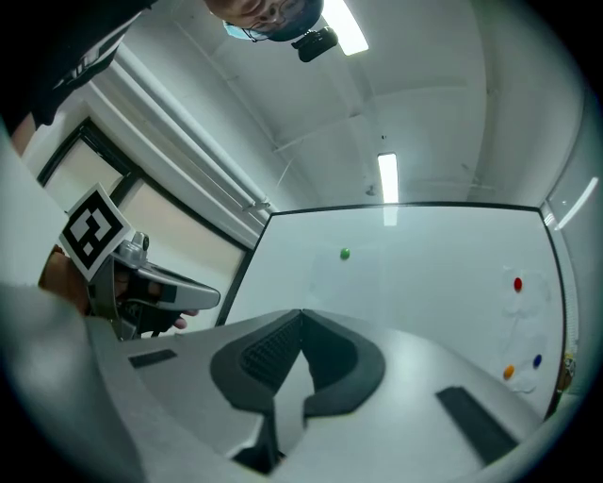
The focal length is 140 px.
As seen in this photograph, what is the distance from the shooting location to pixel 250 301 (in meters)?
0.516

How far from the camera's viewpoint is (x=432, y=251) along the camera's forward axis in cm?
30.9

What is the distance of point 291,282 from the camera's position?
480mm

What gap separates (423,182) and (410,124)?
2.975 feet

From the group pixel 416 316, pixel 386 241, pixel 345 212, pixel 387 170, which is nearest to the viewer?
pixel 416 316

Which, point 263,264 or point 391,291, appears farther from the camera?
point 263,264

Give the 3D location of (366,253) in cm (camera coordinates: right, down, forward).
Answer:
(20.3, 4.9, 41.2)

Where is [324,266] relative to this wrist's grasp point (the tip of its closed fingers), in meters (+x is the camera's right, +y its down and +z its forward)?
(0.085, 0.043, 0.352)

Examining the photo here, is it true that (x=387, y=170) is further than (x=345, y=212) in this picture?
Yes

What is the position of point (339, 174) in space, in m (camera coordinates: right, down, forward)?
(0.598, -0.962, 2.057)

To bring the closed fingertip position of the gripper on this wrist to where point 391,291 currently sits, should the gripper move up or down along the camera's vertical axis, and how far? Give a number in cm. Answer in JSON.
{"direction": "down", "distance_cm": 8.5}

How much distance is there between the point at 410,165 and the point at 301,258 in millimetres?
2179

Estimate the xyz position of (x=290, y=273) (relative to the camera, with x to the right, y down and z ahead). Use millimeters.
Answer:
(-38, 131, 508)

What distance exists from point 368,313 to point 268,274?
1.285 feet

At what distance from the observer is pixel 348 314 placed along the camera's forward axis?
33.5cm

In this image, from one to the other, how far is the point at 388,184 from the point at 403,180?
2.125ft

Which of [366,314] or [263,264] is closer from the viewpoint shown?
[366,314]

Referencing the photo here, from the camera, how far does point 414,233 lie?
1.202 ft

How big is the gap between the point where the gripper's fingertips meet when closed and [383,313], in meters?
0.311

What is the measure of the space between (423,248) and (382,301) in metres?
0.190

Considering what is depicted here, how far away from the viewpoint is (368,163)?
5.770 feet

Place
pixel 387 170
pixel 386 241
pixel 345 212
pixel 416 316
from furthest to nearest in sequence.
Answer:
pixel 387 170 > pixel 345 212 > pixel 386 241 > pixel 416 316

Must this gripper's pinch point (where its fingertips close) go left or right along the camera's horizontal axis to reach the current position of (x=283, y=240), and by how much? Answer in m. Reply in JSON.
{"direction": "left", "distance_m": 0.074}

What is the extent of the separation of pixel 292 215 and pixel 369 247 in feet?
1.385

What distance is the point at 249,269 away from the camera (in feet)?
2.078

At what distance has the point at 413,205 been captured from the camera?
41.8 cm

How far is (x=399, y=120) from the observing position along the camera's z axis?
1.207m
